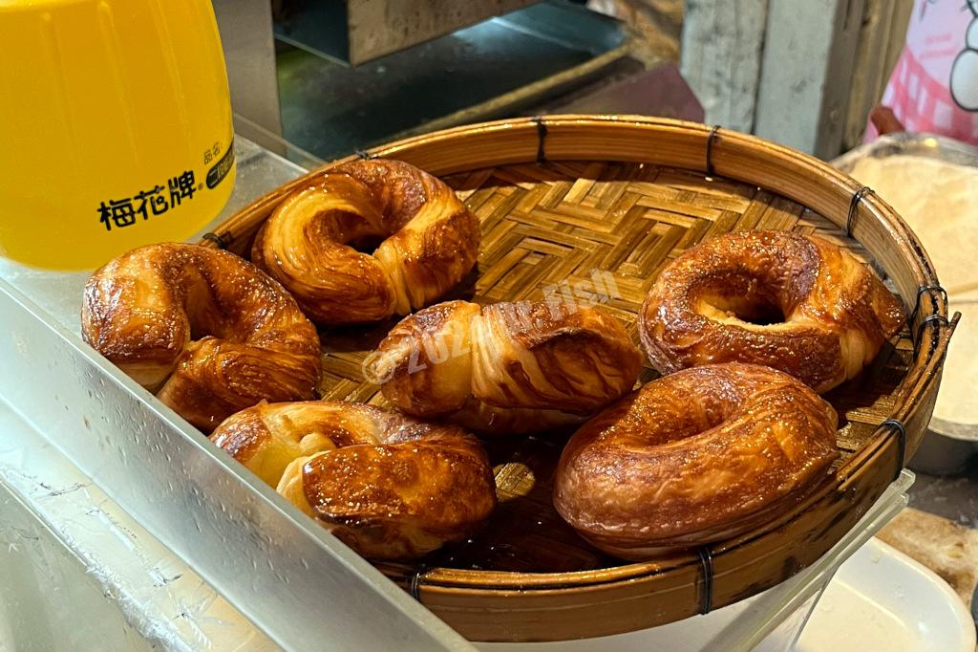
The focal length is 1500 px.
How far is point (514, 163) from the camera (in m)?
0.72
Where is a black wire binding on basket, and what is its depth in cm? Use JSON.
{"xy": [706, 579], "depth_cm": 47.6}
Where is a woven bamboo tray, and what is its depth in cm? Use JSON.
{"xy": [632, 239], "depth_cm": 67.1}
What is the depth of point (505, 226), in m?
0.69
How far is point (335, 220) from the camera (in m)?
0.63
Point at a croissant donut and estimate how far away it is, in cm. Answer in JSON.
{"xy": [367, 472], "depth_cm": 47.8}
